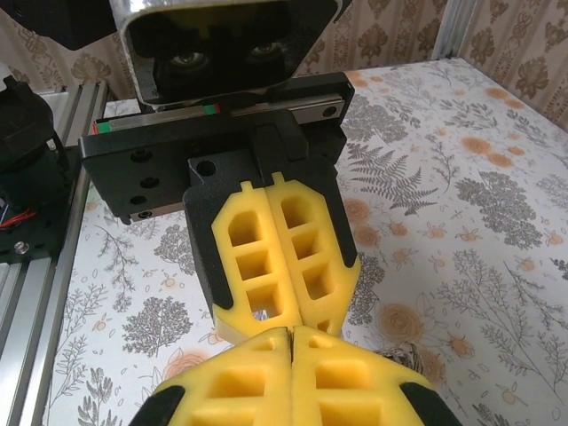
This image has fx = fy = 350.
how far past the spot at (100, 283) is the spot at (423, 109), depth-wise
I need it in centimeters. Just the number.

22.5

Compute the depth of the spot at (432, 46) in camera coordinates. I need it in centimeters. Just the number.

78.1

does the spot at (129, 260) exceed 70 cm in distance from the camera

No.

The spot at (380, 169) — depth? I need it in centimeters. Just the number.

47.3

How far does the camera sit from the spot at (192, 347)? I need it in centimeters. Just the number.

30.9

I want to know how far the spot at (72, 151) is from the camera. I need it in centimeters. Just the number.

49.5

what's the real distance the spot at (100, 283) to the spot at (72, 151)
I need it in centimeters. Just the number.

24.4

